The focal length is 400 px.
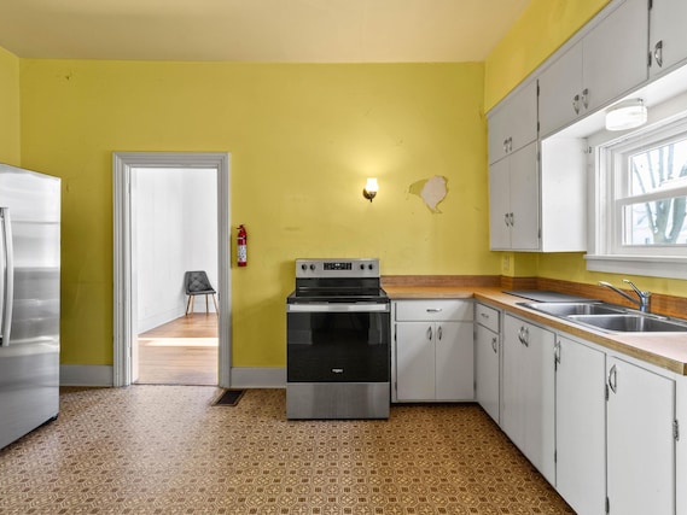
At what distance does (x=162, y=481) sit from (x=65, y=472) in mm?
565

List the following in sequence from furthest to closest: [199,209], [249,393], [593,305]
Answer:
[199,209] > [249,393] > [593,305]

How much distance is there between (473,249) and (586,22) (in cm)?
180

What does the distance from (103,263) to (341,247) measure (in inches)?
80.3

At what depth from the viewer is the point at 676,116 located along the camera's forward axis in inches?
73.2

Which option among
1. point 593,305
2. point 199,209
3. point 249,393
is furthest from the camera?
point 199,209

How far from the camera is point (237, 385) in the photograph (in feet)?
11.1

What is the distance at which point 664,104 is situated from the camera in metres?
1.92

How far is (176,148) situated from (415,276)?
7.58ft

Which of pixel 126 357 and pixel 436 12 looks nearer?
pixel 436 12

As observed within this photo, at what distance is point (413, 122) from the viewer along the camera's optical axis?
3.44 meters

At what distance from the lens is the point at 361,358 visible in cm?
280

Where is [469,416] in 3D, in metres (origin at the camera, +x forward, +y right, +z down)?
(2.85, 0.88, 1.12)

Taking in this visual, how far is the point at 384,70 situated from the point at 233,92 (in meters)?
1.30

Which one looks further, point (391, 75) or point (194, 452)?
point (391, 75)

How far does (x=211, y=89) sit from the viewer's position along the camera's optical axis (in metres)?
3.41

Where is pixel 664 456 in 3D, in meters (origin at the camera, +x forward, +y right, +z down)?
(1.25, 0.98, 0.61)

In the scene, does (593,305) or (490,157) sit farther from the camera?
(490,157)

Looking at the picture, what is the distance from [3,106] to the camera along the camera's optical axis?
10.6 feet

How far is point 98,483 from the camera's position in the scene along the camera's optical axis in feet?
6.71

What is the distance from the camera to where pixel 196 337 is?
519 cm

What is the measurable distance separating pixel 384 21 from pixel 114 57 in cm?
226

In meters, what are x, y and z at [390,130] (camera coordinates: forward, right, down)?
(3.44, 0.40, -1.08)
